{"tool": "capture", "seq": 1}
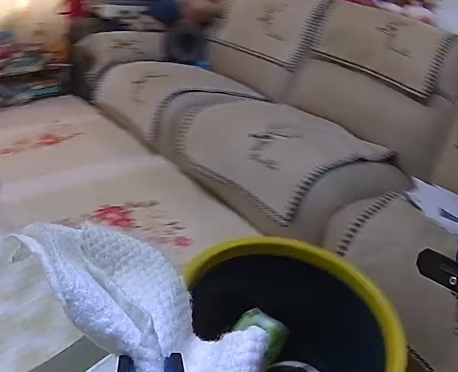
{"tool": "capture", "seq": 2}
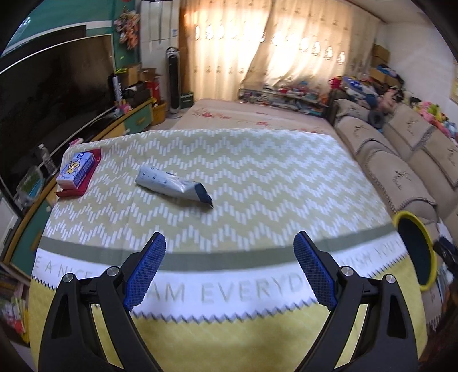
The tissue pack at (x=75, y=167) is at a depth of 0.2 metres.
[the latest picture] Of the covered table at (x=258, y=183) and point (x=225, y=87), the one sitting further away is point (x=225, y=87).
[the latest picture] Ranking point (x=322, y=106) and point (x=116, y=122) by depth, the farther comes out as point (x=322, y=106).
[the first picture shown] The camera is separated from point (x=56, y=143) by 1.7 metres.
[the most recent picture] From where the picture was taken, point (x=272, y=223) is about 0.2 metres away.
